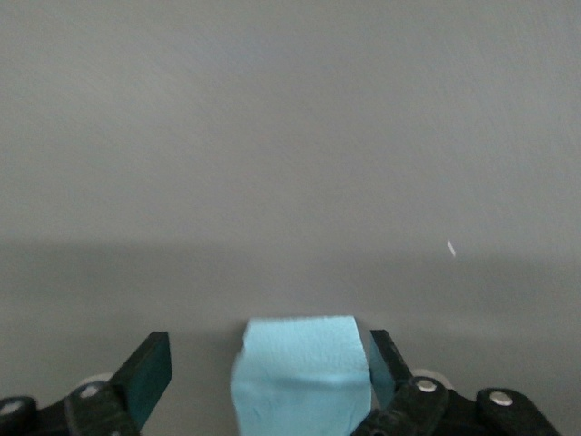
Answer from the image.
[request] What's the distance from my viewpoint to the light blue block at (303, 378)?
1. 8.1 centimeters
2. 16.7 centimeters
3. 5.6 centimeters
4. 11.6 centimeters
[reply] 2.
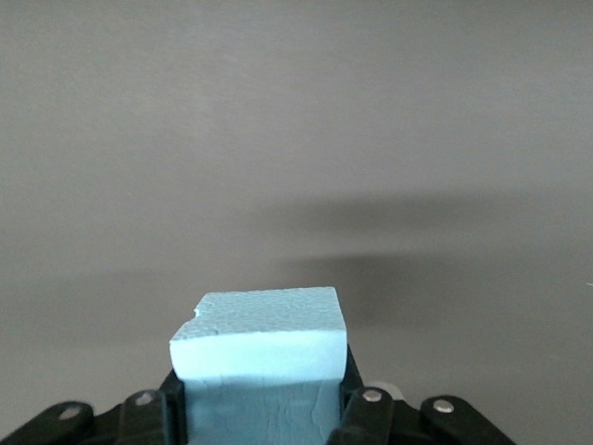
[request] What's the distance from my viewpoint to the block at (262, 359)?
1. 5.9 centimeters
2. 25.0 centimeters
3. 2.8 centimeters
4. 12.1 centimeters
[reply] 4.
